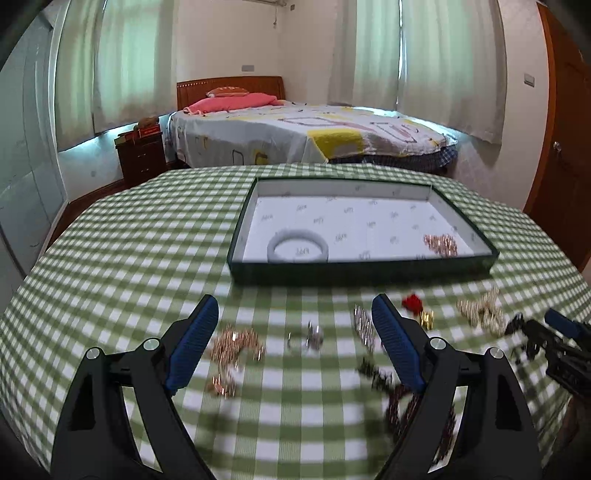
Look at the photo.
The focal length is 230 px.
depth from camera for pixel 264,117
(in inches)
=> 34.1 inches
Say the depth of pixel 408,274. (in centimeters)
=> 21.4 centimeters
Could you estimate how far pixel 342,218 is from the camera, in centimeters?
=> 32.7 centimeters
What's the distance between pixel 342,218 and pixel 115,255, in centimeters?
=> 34.0 centimeters
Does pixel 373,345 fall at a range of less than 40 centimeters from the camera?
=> Yes
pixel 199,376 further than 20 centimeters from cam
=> No
